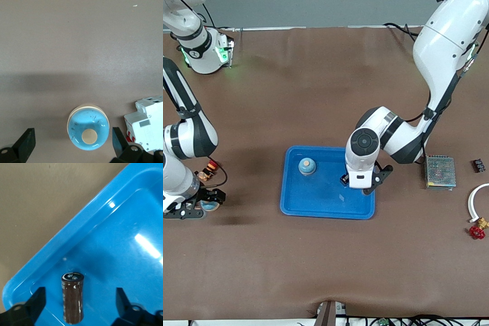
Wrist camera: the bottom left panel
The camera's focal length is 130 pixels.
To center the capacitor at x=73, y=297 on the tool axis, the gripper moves 0.9 cm to the left and 0.0 cm down.
